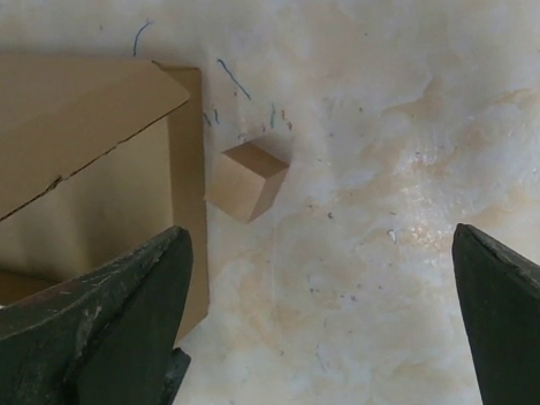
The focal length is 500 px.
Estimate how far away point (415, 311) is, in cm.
23.4
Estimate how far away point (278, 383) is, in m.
0.268
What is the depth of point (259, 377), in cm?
27.1
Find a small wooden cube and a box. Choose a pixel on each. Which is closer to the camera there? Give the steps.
Small wooden cube: at (248, 169), depth ≈ 21.4 cm
Box: at (24, 157), depth ≈ 15.4 cm
Depths: 15.4 < 21.4
Answer: box
